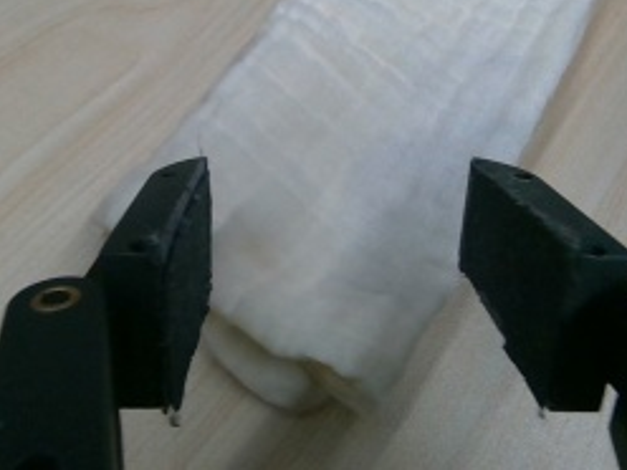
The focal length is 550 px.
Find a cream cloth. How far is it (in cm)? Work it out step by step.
Pixel: (393, 79)
Opposite edges: (271, 16), (503, 160)
Apparent size = sqrt((503 - 271)**2 + (160 - 16)**2) = 273 px
Actual size ~ 8.0 cm
Depth = focal length * actual size / apparent size = 550 * 8.0 / 273 = 16.1 cm
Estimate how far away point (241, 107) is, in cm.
15.3
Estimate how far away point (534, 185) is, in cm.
8.8
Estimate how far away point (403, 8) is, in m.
0.172
